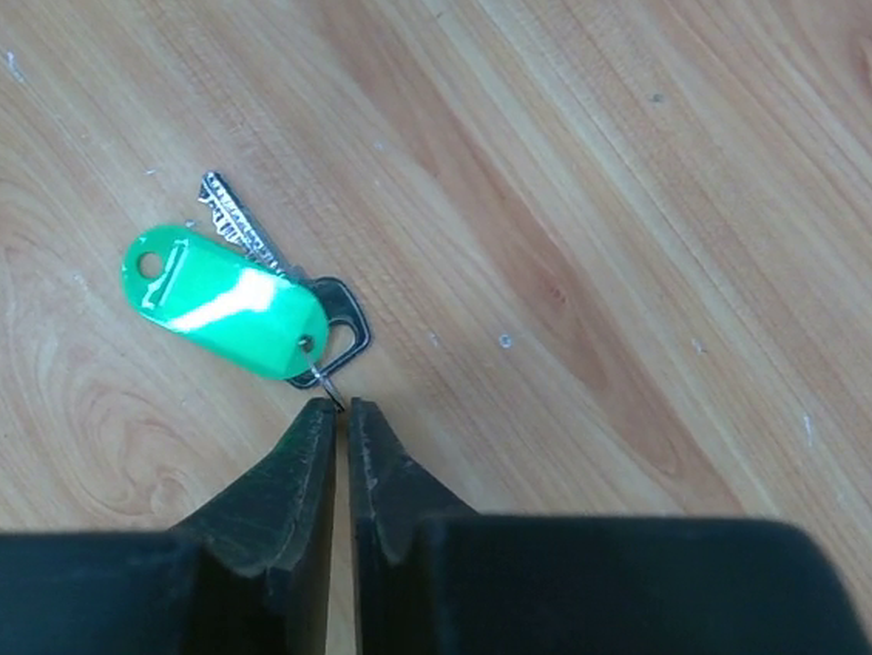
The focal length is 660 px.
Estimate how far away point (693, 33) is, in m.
0.15
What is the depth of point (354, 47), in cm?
14.8
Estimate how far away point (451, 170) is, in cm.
15.0
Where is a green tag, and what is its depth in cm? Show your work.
Location: (198, 289)
Edges: (127, 253), (323, 351)
Span in the image = sqrt((323 - 127)^2 + (351 - 253)^2) = 219 px
True span: about 4.9 cm
Depth = focal length * true span / span in the image = 660 * 4.9 / 219 = 14.8 cm
